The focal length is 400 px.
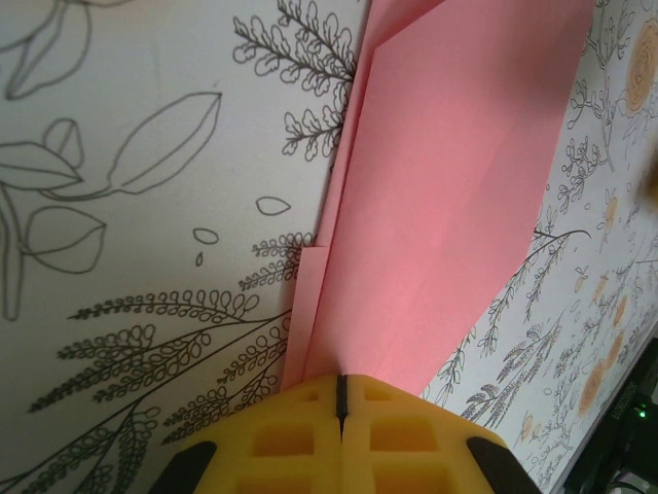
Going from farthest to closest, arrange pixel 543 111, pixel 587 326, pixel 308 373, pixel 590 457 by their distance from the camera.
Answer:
1. pixel 590 457
2. pixel 587 326
3. pixel 543 111
4. pixel 308 373

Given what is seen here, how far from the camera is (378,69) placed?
0.257 feet

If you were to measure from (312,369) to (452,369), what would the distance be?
65mm

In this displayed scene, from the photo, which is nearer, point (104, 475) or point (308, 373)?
point (104, 475)

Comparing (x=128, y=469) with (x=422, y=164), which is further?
(x=422, y=164)

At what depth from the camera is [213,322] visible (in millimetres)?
70

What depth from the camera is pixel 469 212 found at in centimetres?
11.3

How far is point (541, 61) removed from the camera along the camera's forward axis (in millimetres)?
118

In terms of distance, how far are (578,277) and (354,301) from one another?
0.509ft

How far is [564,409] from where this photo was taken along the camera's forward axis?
9.38 inches

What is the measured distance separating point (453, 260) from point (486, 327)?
0.135ft

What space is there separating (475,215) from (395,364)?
0.048m

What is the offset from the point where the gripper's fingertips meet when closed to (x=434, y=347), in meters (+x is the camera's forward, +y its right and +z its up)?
(0.026, 0.029, 0.005)

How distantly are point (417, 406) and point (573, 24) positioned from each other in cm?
12.7

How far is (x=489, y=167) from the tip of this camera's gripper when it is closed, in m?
0.075

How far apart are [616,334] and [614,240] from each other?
0.102 metres

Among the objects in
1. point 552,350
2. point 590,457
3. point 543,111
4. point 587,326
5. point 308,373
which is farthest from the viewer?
point 590,457

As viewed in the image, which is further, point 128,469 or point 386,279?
point 386,279

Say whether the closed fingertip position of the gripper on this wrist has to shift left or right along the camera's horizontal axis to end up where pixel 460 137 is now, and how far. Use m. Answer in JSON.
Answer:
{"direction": "right", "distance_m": 0.030}

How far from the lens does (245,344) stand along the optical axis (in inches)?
2.97

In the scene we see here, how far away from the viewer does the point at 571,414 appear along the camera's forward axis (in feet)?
0.831

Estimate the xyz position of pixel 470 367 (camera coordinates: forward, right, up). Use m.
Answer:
(0.140, 0.048, -0.042)

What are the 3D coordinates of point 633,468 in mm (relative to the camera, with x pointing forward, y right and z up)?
(330, 250, -184)

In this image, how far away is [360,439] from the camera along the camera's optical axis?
0.206 ft

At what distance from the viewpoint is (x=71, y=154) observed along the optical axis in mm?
51

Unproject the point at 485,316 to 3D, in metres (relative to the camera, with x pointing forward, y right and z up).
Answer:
(0.138, 0.053, -0.024)

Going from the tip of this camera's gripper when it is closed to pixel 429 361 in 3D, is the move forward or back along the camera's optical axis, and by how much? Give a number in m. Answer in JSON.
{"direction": "forward", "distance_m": 0.026}
